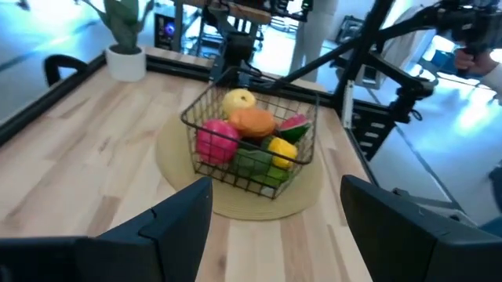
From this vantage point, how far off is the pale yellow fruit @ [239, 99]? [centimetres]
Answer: 55.0
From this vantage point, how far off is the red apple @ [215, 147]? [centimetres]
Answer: 43.7
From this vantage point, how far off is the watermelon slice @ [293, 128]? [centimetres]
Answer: 51.1
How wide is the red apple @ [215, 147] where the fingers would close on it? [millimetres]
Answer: 72
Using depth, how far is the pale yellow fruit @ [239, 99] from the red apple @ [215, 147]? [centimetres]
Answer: 15.7
